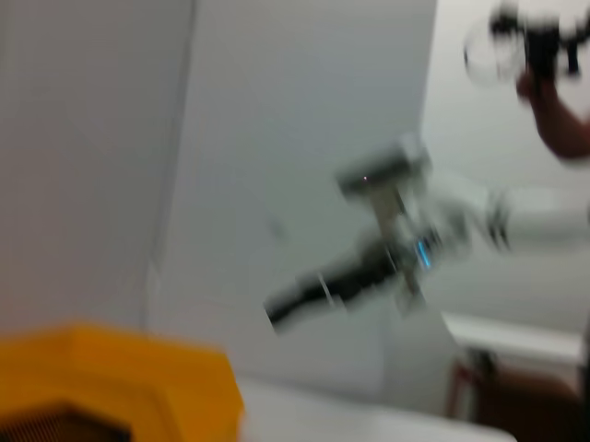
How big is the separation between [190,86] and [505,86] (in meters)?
1.919

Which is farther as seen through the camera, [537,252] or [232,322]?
[537,252]

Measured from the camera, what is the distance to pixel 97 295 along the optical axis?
30.78 inches

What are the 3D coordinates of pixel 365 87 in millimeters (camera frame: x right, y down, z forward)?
(119, -213, 876)

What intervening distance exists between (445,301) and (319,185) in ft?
5.930

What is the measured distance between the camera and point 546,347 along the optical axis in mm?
1931

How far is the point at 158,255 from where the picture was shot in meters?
0.929

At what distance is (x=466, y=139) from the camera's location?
2487mm

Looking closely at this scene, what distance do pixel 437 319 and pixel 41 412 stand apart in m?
2.309

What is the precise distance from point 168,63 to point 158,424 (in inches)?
23.18

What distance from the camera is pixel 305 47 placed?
2.932 feet

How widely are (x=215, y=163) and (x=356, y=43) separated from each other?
0.292m

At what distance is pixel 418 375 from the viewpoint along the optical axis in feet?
8.402

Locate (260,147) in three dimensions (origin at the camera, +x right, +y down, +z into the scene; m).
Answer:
(-0.046, -0.122, 0.901)

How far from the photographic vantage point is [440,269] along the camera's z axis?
252.1 centimetres

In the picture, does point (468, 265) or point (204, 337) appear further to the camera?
point (468, 265)

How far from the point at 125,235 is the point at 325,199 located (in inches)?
12.13

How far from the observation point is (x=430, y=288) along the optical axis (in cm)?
253.0

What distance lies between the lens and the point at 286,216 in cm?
89.4

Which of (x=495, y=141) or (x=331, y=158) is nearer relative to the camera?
(x=331, y=158)

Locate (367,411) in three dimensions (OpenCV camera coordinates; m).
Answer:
(0.112, 0.268, 0.806)
